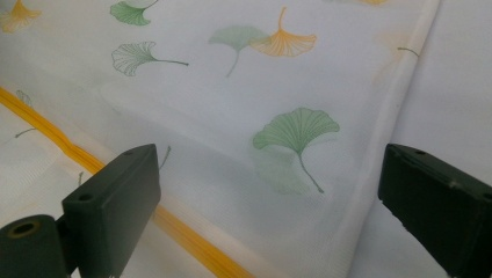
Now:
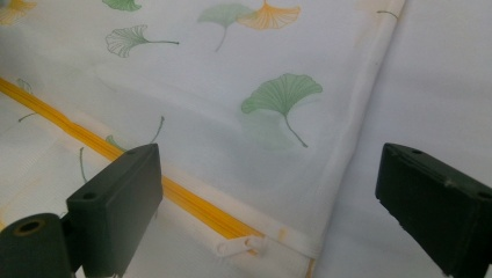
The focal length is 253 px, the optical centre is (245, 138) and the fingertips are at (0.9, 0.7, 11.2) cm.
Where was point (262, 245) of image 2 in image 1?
out of view
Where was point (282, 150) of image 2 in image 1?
[296, 194]
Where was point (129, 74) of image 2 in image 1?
[135, 95]
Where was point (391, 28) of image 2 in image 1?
[412, 66]
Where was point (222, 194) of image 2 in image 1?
[230, 238]
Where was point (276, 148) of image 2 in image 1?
[290, 191]
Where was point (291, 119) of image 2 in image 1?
[306, 159]
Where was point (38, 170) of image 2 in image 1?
[34, 194]
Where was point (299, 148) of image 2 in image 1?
[315, 194]
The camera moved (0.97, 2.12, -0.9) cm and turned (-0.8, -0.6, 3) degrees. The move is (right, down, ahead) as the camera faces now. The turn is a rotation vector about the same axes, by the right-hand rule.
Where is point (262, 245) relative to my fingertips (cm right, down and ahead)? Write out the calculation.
In image 1: out of view, so can't triangulate
Depth ≈ 13.3 cm
Right of the camera = (x - centre x) * depth / focal length = (262 - 245) * 13.3 / 253 = 0.9 cm
Down from the camera = (y - centre y) * depth / focal length = (245 - 138) * 13.3 / 253 = 5.6 cm
Offset = (right, down, depth) - fingertips = (0.9, 5.6, 13.3) - (0.9, 0.7, 11.2) = (0.0, 4.9, 2.1) cm
Would the fingertips close on that exact spot? no
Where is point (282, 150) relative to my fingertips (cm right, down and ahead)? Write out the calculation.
In image 1: (296, 194)
Lens distortion: small
With the camera's turn undone = (296, 194) rotated by (0.8, 0.6, -3) degrees = (301, 188)
Shift in y = 188 - 150 = 38 px
Pixels from centre = 188 - 138 = 50 px
Depth = (focal length * move down - pixels from centre * move ahead) / shift = (253 * 2.12 - 50 * (-0.9)) / 38 = (536.36 - (-45)) / 38 = 581.36 / 38 = 15.3 cm
Right of the camera = (x - centre x) * depth / focal length = (282 - 245) * 15.3 / 253 = 2.2 cm
Down from the camera = (y - centre y) * depth / focal length = (150 - 138) * 15.3 / 253 = 0.7 cm
Offset = (right, down, depth) - fingertips = (2.2, 0.7, 15.3) - (0.9, 0.7, 11.2) = (1.3, 0.0, 4.1) cm
Would the fingertips close on that exact spot? no
